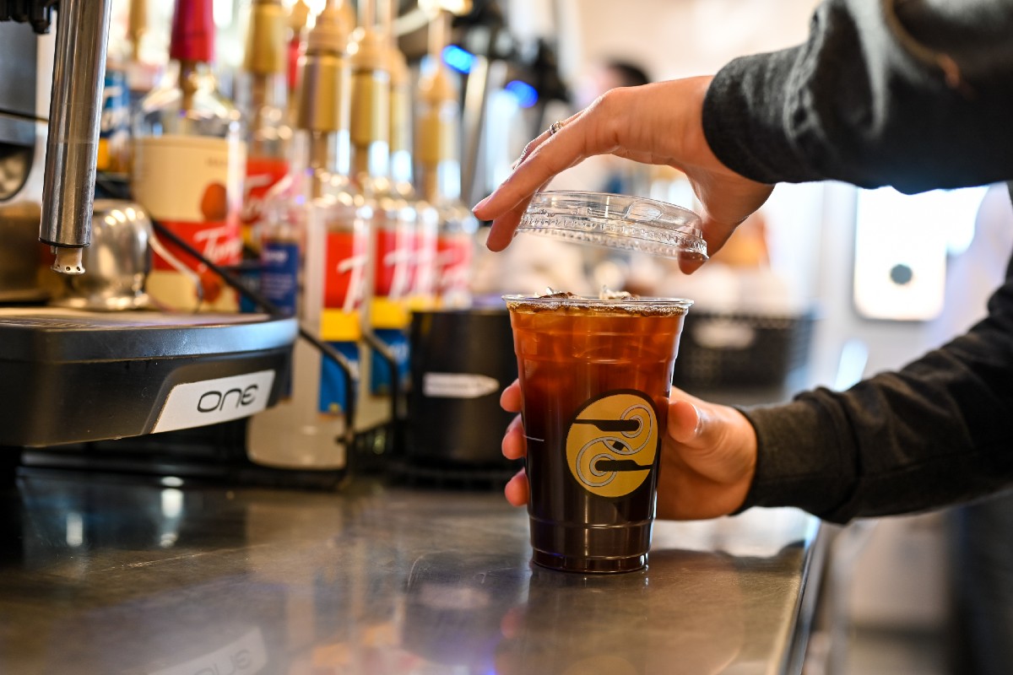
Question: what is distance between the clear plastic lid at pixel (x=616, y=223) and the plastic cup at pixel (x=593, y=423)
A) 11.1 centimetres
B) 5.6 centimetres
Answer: A

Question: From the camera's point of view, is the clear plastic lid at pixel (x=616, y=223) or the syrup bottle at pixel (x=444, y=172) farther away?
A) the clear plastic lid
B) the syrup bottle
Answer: B

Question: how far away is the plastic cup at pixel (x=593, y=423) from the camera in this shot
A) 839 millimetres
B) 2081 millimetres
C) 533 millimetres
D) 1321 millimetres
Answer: A

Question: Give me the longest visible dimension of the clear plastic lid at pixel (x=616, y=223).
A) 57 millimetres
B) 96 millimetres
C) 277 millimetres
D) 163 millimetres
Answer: B

